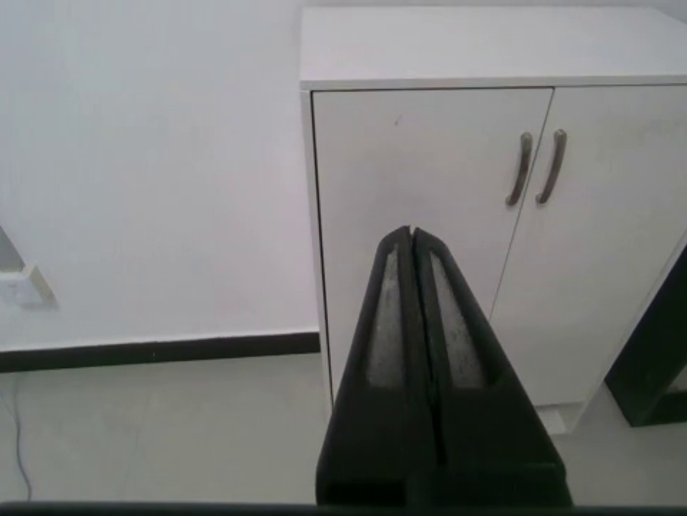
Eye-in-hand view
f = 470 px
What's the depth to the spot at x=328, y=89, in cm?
44.2 cm
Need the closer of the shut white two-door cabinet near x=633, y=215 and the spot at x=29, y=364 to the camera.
the shut white two-door cabinet near x=633, y=215
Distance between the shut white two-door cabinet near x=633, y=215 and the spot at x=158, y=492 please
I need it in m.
0.964 m
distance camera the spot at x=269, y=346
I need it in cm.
111.6 cm
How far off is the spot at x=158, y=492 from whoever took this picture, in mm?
935 mm
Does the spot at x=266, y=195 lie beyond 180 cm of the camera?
no
